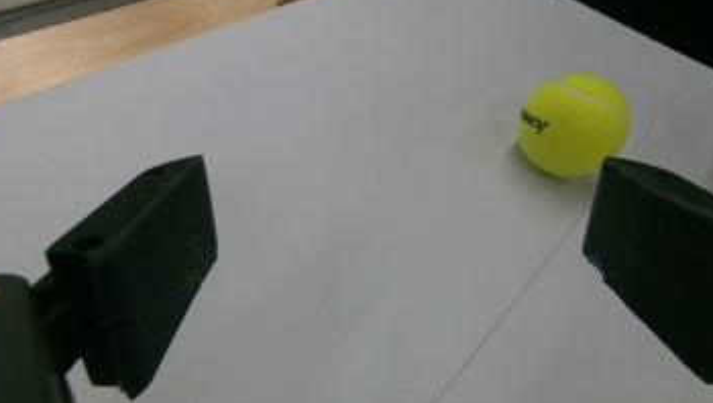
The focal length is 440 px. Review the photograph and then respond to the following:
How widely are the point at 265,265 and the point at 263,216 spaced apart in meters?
0.032

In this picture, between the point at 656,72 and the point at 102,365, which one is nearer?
the point at 102,365

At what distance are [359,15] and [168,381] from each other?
33.9 cm

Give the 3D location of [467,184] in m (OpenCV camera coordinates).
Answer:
(0.072, -0.011, 0.285)

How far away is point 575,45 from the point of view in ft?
1.404

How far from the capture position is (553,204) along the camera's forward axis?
0.933 ft

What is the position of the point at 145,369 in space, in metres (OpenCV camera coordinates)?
(-0.035, 0.028, 0.073)

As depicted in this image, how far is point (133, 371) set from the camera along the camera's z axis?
71mm

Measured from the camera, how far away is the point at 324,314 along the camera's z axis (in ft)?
0.709

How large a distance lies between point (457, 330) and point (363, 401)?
0.060m

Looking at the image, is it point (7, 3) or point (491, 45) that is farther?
point (7, 3)

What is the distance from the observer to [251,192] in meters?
0.260

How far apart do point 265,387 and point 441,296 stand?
98 millimetres

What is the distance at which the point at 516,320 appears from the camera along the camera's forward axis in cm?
22.6

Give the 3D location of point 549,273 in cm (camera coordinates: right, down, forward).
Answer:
(11.1, 4.2, 24.8)

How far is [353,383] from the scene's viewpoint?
0.196 meters

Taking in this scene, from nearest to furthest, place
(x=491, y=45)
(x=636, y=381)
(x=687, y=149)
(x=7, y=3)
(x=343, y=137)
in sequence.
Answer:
(x=636, y=381) → (x=343, y=137) → (x=687, y=149) → (x=491, y=45) → (x=7, y=3)

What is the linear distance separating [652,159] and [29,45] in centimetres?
48.9

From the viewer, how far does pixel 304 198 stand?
0.262 meters

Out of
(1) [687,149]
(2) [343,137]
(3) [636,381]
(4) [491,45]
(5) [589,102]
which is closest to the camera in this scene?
(3) [636,381]

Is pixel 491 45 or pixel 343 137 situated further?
pixel 491 45

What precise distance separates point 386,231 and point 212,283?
9.7 centimetres

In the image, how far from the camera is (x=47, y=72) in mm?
338
